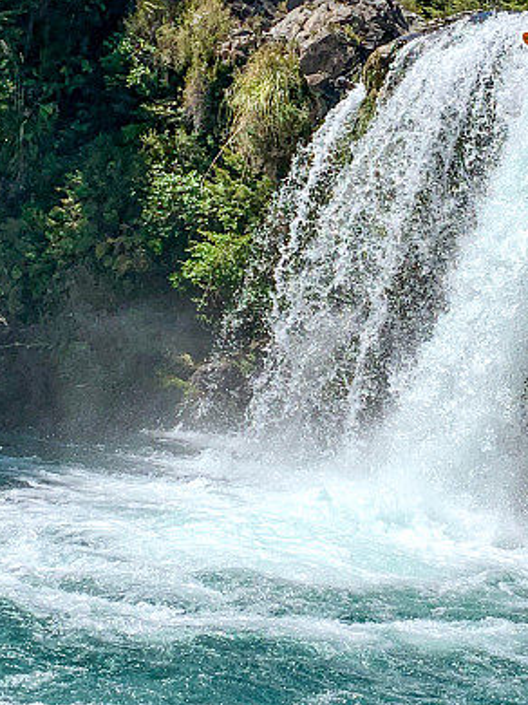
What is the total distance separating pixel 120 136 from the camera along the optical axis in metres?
18.8

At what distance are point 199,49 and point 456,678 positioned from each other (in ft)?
42.2

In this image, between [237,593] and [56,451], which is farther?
[56,451]

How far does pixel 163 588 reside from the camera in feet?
30.4

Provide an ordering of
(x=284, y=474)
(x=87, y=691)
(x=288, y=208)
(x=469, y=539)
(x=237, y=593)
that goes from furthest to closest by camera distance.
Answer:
1. (x=288, y=208)
2. (x=284, y=474)
3. (x=469, y=539)
4. (x=237, y=593)
5. (x=87, y=691)

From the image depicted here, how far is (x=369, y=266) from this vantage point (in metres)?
14.9

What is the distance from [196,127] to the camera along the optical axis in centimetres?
1815

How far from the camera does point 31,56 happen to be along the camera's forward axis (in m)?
19.4

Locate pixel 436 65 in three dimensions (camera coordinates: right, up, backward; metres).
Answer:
(2.36, 3.93, -15.12)

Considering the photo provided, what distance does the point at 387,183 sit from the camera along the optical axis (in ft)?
49.3

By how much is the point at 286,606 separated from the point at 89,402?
901 centimetres

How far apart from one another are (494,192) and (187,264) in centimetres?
533

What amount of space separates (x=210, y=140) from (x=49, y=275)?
3.32 meters

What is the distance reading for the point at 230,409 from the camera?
16858mm

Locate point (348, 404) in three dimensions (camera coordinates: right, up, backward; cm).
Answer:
(110, -67, -1479)

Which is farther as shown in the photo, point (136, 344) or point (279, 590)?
point (136, 344)

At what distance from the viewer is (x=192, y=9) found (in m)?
18.5

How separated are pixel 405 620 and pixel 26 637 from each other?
2791 mm

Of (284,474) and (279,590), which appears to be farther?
(284,474)

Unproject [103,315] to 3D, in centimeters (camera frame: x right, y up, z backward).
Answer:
(-250, 60, -1793)

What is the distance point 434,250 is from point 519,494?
3415mm

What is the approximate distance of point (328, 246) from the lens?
51.4 feet

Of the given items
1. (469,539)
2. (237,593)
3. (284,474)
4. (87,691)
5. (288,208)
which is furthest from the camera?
(288,208)
